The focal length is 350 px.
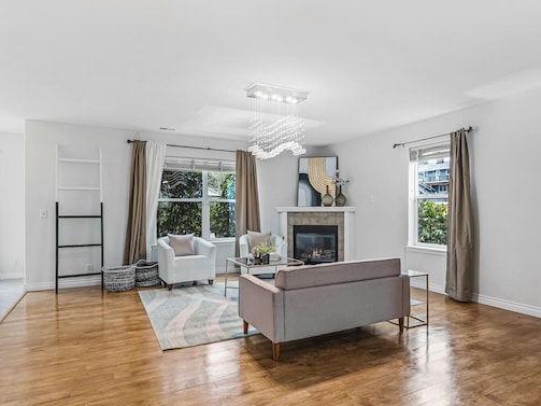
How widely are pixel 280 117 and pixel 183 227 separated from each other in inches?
109

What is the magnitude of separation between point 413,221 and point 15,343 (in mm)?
5146

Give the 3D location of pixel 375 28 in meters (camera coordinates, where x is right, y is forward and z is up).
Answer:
(0.77, 2.52, 1.26)

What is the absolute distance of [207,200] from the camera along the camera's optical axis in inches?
262

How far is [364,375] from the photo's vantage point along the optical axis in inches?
99.3

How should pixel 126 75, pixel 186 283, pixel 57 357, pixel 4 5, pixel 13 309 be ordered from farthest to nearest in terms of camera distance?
pixel 186 283, pixel 13 309, pixel 126 75, pixel 57 357, pixel 4 5

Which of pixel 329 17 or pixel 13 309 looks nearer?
pixel 329 17

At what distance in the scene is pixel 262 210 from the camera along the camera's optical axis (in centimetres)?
697

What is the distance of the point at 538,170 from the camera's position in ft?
12.3

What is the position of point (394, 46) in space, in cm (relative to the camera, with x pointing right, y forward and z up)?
(101, 282, 126)

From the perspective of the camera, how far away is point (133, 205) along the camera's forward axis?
585cm

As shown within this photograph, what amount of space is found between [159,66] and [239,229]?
12.1ft

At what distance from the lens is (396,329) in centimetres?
349

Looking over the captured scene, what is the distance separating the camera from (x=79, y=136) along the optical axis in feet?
18.8

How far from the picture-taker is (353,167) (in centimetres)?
661

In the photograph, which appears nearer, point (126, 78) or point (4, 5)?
point (4, 5)

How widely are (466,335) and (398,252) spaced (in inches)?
94.5

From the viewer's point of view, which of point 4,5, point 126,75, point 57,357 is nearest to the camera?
point 4,5

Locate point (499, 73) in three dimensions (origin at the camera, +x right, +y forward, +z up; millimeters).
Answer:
(2248, 3350, 1265)

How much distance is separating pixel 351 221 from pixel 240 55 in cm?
421

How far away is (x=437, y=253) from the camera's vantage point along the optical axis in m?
4.93

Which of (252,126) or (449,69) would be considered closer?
(449,69)

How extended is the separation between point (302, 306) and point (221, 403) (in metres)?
0.93
